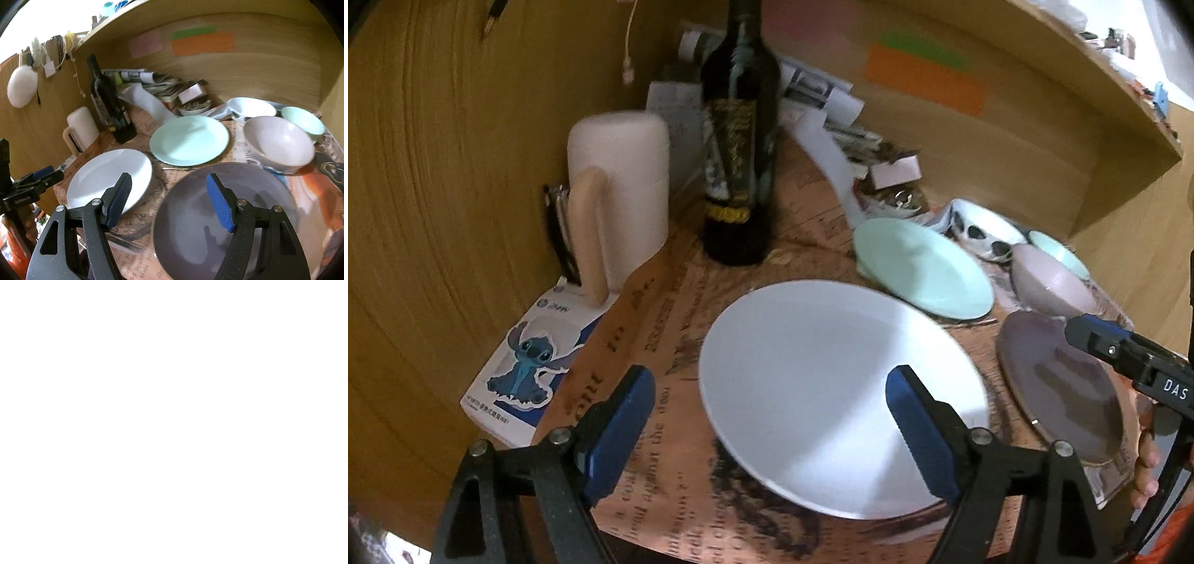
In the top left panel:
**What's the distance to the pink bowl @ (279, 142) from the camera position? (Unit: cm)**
21.8

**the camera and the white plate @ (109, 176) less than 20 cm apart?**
no

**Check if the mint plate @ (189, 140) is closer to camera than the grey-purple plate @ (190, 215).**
no

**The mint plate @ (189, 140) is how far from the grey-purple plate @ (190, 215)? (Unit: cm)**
18.8

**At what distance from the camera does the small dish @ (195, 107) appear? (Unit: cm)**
37.0

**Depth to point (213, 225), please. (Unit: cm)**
14.5

